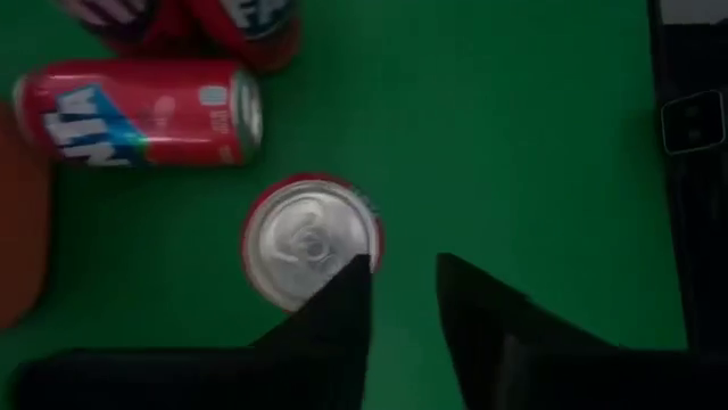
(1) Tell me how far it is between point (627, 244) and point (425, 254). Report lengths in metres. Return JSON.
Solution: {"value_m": 0.172}
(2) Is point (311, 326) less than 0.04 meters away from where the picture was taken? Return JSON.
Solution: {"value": false}
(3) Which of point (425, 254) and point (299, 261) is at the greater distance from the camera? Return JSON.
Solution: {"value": "point (425, 254)"}
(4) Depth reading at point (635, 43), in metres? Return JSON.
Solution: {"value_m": 0.311}
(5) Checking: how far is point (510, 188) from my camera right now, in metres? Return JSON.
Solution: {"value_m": 0.291}
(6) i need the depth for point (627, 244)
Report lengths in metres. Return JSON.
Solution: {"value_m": 0.302}
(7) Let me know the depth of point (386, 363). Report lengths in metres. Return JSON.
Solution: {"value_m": 0.273}
